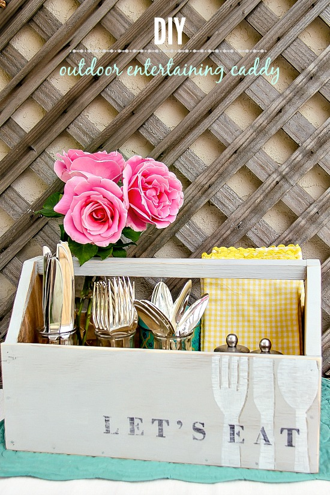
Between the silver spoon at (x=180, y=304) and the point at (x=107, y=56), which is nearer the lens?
silver spoon at (x=180, y=304)

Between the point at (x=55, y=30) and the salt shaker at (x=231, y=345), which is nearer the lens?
salt shaker at (x=231, y=345)

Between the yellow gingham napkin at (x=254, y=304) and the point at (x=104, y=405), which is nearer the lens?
point at (x=104, y=405)

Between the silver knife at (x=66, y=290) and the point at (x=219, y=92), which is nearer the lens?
silver knife at (x=66, y=290)

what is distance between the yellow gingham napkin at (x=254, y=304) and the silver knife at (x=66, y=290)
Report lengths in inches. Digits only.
14.2

